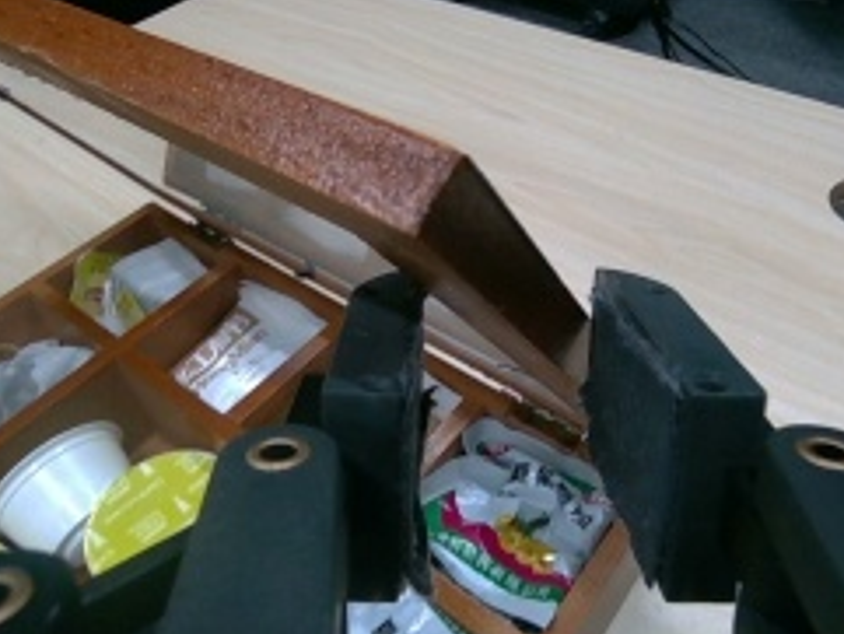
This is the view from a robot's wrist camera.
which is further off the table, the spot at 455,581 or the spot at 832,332 The spot at 455,581
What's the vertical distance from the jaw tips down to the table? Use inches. 7.0 inches
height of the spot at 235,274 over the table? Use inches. 1.9 inches
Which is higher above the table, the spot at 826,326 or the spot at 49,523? The spot at 49,523
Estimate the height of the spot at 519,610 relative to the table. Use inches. 2.1 inches
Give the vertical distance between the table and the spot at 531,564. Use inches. 1.9 inches
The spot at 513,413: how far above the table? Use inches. 2.1 inches
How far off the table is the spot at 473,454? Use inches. 1.8 inches
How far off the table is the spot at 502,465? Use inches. 1.9 inches
